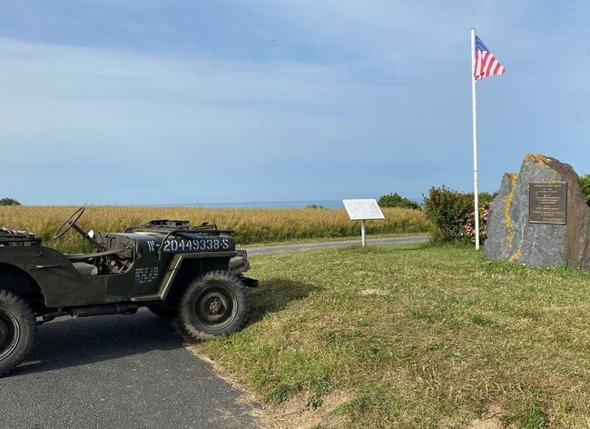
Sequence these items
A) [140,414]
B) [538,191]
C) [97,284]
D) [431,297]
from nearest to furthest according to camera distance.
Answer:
[140,414] → [97,284] → [431,297] → [538,191]

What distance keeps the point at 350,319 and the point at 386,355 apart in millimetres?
1214

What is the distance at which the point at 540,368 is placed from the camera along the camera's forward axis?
14.1ft

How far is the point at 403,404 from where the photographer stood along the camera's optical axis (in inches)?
154

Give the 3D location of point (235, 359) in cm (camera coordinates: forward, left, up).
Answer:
(528, 59, -144)

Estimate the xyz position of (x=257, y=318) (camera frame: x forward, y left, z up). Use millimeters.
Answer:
(6481, 463, -1273)

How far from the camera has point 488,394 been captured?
3.92 meters

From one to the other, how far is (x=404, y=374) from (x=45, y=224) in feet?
61.2

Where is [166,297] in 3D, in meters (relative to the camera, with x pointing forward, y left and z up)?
(5.80, 1.42, -0.92)

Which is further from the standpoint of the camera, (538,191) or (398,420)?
(538,191)

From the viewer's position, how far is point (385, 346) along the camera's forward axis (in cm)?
498

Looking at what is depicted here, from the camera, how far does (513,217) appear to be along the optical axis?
1047 cm

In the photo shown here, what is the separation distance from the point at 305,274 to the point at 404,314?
10.8ft

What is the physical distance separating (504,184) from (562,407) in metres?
8.34

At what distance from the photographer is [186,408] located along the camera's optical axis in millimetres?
4243

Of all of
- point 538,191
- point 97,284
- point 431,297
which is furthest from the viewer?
point 538,191

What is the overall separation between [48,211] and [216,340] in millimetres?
20893

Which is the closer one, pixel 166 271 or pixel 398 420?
pixel 398 420

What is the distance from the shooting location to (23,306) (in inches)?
194

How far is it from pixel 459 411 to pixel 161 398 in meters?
2.38

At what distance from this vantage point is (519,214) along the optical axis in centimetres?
1033

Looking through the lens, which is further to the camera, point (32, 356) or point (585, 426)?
point (32, 356)

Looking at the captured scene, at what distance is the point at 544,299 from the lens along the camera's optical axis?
7073mm
